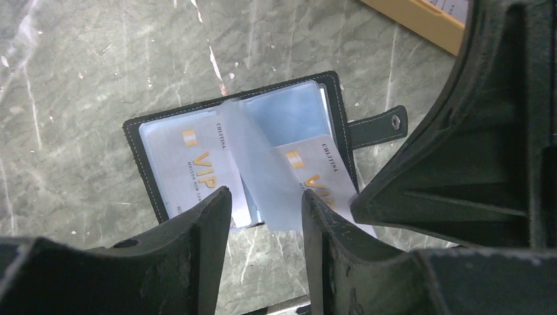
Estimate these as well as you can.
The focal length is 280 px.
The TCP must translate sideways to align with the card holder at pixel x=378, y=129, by 8.3 centimeters right.
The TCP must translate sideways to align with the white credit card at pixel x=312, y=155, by 2.4 centimeters right.
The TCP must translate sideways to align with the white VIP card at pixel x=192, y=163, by 5.6 centimeters left.
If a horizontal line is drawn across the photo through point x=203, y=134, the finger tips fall below it.
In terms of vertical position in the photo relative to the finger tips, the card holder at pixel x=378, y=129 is further up.
